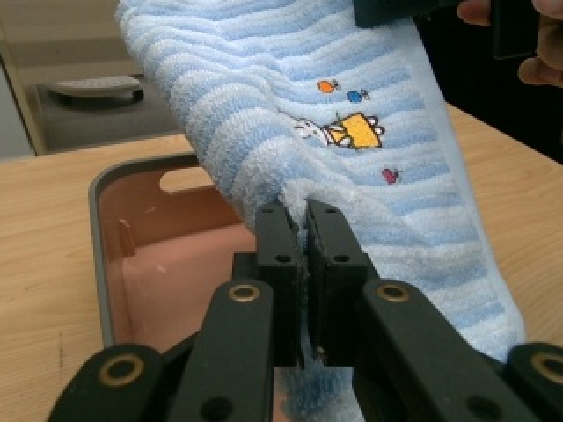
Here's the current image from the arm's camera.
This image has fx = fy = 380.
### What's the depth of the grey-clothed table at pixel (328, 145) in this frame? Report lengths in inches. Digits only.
Can't see any grey-clothed table

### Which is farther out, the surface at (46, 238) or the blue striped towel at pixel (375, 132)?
surface at (46, 238)

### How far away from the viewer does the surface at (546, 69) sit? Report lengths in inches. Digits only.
9.0

